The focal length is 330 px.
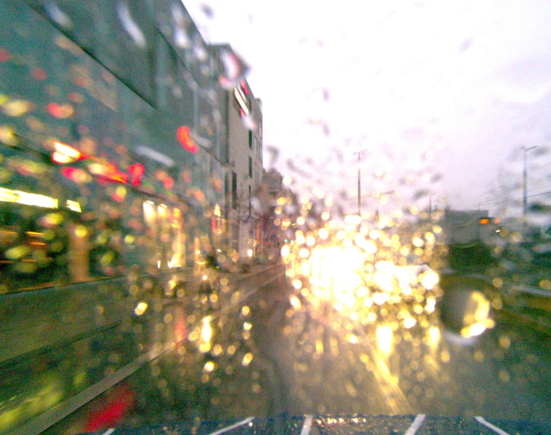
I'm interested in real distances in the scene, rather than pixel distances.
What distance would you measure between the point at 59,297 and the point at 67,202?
3316 millimetres

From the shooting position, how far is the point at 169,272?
19948mm

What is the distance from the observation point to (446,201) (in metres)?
29.4

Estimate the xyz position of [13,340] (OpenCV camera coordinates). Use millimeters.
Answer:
(-4798, 2310, 6488)

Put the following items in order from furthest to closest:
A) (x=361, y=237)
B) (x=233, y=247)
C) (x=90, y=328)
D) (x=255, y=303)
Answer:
(x=361, y=237)
(x=233, y=247)
(x=255, y=303)
(x=90, y=328)

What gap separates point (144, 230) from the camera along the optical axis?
1765cm

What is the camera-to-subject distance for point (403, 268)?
933 centimetres

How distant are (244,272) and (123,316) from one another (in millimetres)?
13112

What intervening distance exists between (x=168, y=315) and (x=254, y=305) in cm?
236

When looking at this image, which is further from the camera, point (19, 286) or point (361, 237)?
point (361, 237)

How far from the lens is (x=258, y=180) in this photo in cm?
4556

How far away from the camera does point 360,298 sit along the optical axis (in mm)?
9660

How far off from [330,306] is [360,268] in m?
3.05

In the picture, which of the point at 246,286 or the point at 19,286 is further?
the point at 246,286

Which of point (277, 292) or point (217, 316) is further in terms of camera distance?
point (277, 292)

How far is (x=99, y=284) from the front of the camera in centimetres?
1399

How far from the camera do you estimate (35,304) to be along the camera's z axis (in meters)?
10.2

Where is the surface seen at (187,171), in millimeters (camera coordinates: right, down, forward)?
(-2857, -1492, 11659)

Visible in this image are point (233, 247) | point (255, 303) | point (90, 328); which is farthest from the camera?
point (233, 247)

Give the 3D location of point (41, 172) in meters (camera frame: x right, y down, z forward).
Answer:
(-7.61, -1.42, 12.04)

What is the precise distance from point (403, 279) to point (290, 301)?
3.48 meters

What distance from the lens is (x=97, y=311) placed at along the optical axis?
9.17 metres

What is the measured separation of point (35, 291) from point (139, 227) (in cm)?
617
